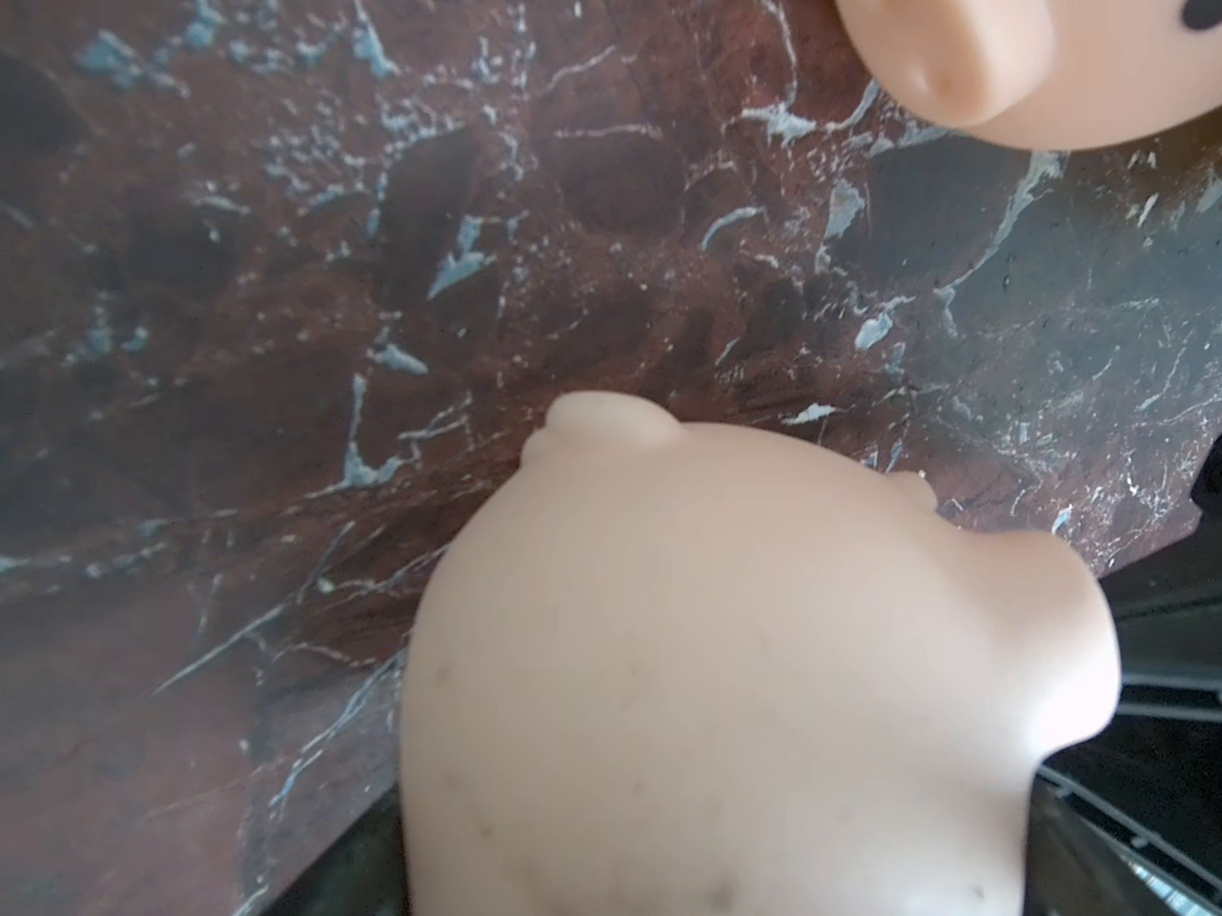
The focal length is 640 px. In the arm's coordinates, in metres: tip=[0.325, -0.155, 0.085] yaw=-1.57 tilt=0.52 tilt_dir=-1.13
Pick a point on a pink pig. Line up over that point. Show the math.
Pink pig: at (716, 718)
Spot straight below the gripper: (708, 808)
Gap right in the picture ≈ -0.007 m
Gap up in the picture ≈ 0.028 m
Picture right, in the arm's axes = (cos(yaw), sin(yaw)) = (cos(-1.57), sin(-1.57)) = (0.001, -1.000)
Picture up, in the arm's axes = (-sin(yaw), cos(yaw)) = (1.000, 0.001)
Move = gap right × picture right + gap up × picture up = -0.007 × (0.001, -1.000) + 0.028 × (1.000, 0.001) = (0.028, 0.007) m
Target = tip + move = (0.325, -0.155) + (0.028, 0.007) = (0.353, -0.148) m
Distance to move = √(0.028² + 0.007²) = 0.029 m
Lined up before the move (within 0.02 m)? 0.029 ≥ 0.02, so no
